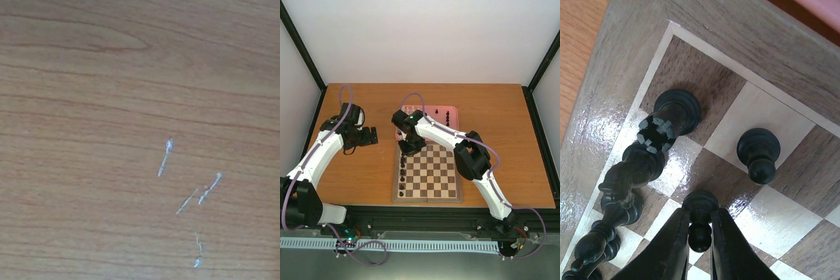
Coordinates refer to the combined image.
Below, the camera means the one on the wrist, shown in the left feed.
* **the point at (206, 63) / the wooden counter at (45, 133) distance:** 9.3 cm
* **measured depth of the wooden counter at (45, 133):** 22.0 cm
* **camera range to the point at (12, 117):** 21.8 cm
